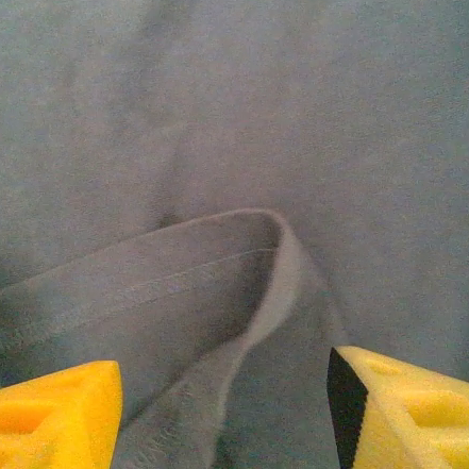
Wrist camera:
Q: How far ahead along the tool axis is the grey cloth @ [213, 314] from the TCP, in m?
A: 0.040
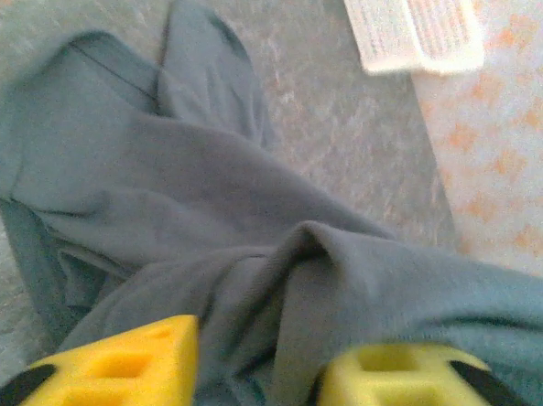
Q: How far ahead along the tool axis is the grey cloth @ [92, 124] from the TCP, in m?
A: 0.221
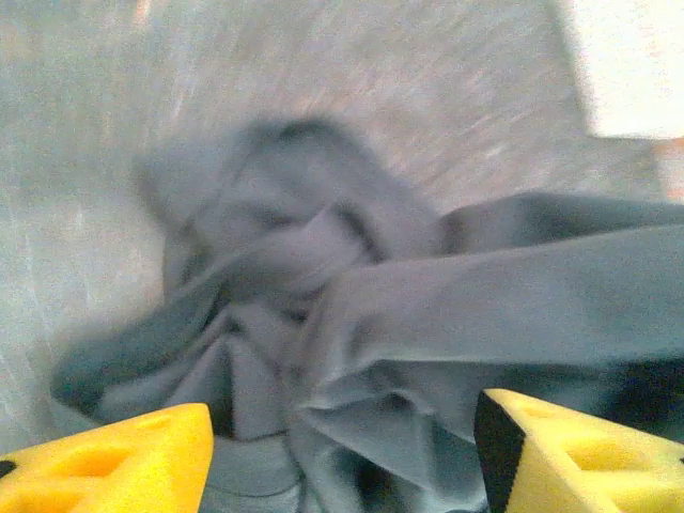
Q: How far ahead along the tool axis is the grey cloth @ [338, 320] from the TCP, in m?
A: 0.052
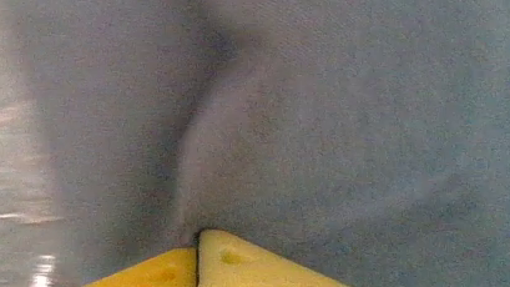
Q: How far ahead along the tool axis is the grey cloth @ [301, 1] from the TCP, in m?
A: 0.038
